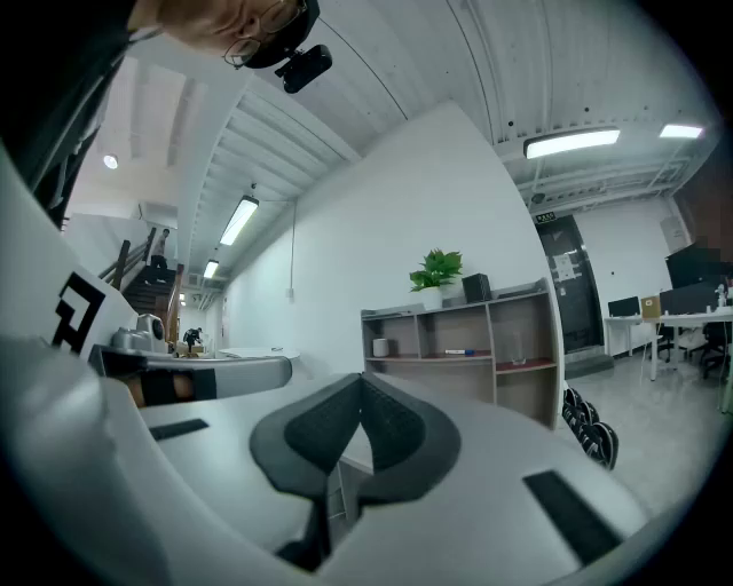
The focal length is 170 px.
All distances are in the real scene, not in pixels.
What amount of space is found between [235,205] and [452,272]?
2805 mm

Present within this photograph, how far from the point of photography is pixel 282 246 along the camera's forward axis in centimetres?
205.5

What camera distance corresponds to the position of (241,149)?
125.0cm

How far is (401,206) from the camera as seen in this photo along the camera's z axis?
3.444 ft

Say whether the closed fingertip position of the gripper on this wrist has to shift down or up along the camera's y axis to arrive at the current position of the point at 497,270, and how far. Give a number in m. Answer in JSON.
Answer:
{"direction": "up", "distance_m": 0.140}

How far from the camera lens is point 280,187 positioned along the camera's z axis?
1865mm

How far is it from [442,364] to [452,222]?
74.2 cm

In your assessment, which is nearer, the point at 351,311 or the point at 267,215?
the point at 351,311

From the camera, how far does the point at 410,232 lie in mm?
986

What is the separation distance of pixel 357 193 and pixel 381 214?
1.241 ft

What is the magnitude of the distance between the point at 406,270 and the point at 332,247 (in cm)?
71.7

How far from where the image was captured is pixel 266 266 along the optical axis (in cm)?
229.9

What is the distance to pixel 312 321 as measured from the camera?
1454 millimetres

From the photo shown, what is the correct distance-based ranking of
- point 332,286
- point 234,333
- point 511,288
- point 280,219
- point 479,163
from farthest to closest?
point 234,333
point 280,219
point 332,286
point 479,163
point 511,288

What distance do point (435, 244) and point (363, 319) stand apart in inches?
22.49

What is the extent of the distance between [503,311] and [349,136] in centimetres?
189.5

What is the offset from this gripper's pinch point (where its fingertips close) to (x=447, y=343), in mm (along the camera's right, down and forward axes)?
(414, 215, 671)

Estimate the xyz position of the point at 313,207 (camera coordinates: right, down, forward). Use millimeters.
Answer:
(-558, -896, 1742)

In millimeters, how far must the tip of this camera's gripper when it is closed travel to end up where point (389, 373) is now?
945

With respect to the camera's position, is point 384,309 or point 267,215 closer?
point 384,309

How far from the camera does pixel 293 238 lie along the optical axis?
74.43 inches

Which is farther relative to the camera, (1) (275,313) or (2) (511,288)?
(1) (275,313)

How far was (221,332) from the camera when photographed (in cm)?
388.4

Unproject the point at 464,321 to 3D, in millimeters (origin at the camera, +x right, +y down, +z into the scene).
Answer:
(476, 150, 746)

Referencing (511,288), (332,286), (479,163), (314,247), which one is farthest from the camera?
(314,247)

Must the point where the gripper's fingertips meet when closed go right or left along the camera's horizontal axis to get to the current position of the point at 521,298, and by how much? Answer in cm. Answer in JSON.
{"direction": "right", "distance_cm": 59.9}

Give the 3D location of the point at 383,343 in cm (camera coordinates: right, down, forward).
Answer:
(9.9, 28.6, 87.7)
